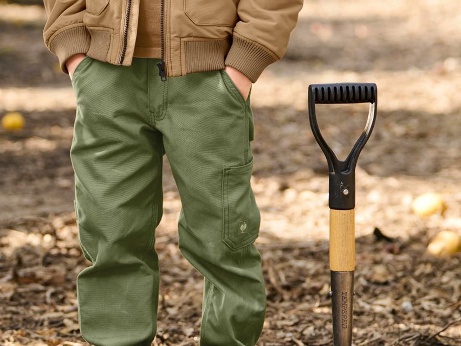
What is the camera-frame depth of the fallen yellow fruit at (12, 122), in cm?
1464.1
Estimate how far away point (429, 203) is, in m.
9.711
